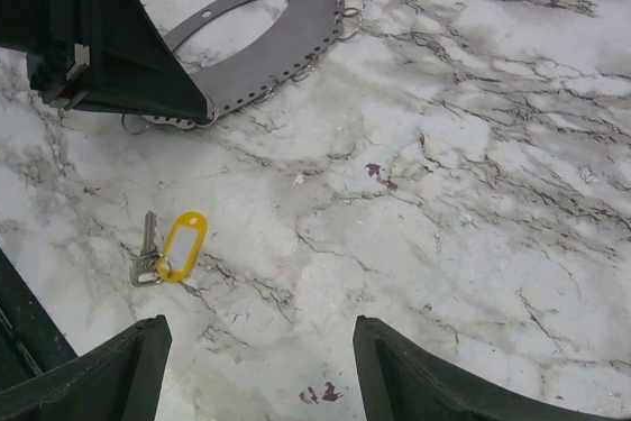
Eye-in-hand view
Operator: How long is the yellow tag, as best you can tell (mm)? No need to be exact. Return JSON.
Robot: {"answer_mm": 49}
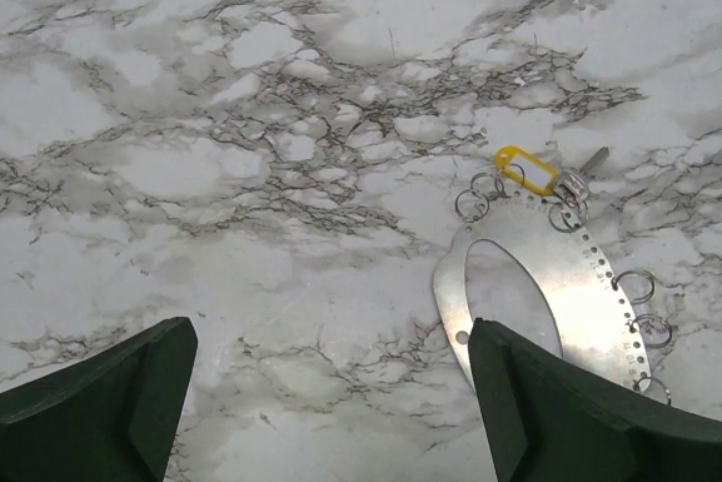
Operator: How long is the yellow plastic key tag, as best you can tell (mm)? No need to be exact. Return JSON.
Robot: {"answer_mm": 45}
